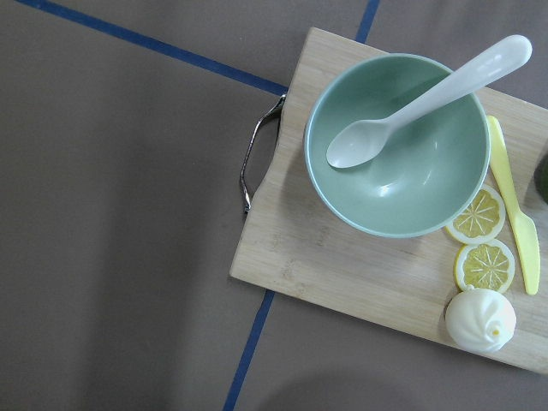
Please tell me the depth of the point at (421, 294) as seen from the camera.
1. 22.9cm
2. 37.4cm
2
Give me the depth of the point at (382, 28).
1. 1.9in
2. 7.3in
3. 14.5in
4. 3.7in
3
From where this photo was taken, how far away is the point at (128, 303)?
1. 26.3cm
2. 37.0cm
2
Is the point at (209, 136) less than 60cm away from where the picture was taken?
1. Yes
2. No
1
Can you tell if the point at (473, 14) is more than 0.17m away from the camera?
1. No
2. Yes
2
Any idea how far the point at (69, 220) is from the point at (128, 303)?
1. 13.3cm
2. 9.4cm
2
